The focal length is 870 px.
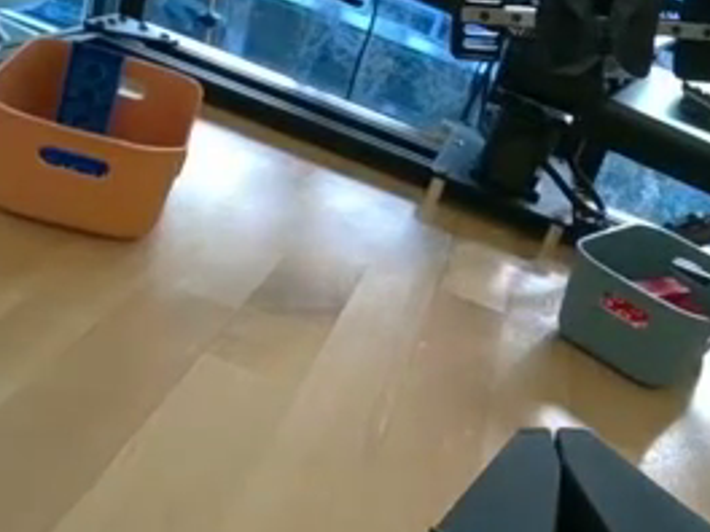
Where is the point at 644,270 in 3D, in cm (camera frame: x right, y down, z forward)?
(21.8, 0.3, 63.4)

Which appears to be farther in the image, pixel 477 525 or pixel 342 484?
pixel 342 484

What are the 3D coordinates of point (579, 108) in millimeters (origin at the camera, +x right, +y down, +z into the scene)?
(186, -130, 709)

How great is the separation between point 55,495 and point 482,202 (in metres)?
0.49

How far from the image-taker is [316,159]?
73.6 cm

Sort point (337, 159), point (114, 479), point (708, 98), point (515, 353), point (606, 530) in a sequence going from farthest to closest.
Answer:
point (708, 98)
point (337, 159)
point (515, 353)
point (114, 479)
point (606, 530)

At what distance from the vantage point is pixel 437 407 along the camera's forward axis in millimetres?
444

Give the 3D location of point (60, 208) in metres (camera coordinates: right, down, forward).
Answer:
(-0.153, -0.030, 0.484)

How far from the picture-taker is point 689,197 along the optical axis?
1.10 meters

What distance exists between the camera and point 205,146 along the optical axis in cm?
68.0

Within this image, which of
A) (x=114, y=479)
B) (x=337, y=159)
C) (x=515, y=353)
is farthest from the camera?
(x=337, y=159)

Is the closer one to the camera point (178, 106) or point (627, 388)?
point (627, 388)

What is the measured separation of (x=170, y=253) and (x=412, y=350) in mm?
146

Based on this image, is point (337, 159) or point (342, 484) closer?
point (342, 484)

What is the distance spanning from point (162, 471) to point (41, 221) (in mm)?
205

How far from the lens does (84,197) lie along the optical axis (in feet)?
1.58

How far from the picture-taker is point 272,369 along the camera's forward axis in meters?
0.43

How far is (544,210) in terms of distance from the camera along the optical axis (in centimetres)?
73.5

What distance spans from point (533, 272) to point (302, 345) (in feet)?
0.86

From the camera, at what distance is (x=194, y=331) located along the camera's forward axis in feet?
1.44

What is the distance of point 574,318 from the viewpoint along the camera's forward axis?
554mm

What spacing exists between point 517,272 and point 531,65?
0.563ft

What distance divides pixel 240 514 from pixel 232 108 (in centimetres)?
50.2
